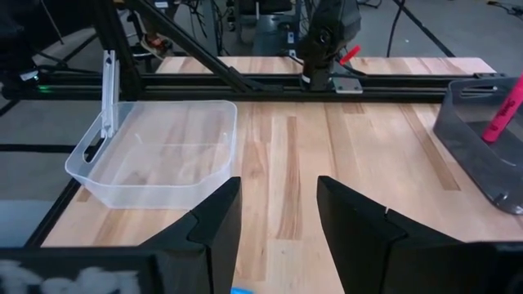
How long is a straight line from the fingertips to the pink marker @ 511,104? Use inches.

17.6 inches away.

